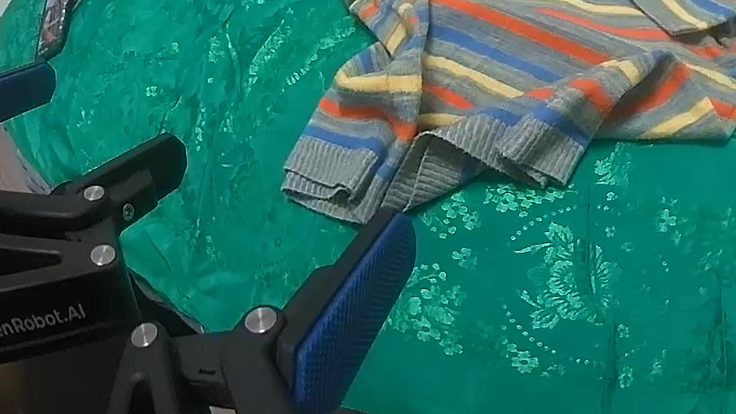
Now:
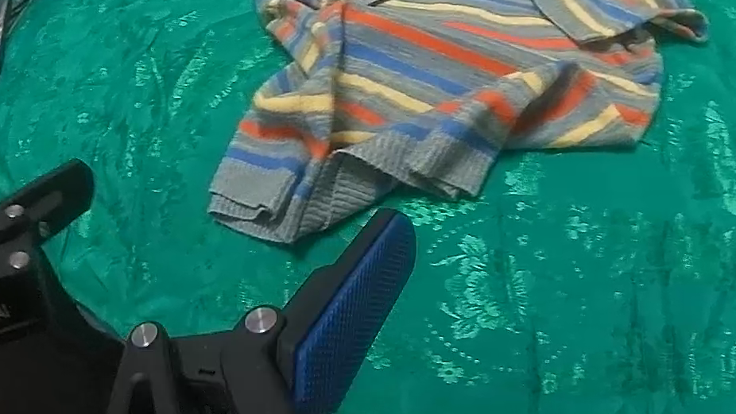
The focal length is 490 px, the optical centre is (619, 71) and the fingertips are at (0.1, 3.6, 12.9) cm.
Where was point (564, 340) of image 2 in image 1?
[645, 334]
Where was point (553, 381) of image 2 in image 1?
[630, 375]
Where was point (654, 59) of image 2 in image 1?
out of view
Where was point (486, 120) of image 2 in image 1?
[580, 107]
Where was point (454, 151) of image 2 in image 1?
[546, 138]
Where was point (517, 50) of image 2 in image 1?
[610, 39]
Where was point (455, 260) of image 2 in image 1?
[540, 248]
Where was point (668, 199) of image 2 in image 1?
out of view
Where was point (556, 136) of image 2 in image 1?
[649, 127]
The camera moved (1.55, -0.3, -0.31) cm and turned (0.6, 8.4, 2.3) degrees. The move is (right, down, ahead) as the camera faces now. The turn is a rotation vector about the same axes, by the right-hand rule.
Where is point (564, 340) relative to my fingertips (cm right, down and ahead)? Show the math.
Same point in image 1: (645, 334)
Lens distortion: too large to triangulate
Depth by eye ≈ 23.8 cm
Right of the camera ≈ -3.0 cm
Down from the camera ≈ 14.8 cm
From the fingertips = (right, down, depth) - fingertips = (-3.0, 14.8, 23.8) - (0.1, 3.6, 12.9) = (-3.1, 11.2, 10.9) cm
Between the fingers? no
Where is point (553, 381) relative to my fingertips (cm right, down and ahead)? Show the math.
Same point in image 1: (630, 375)
Lens distortion: too large to triangulate
Depth by eye ≈ 22.4 cm
Right of the camera ≈ -3.6 cm
Down from the camera ≈ 16.7 cm
From the fingertips = (right, down, depth) - fingertips = (-3.6, 16.7, 22.4) - (0.1, 3.6, 12.9) = (-3.7, 13.1, 9.5) cm
Between the fingers? no
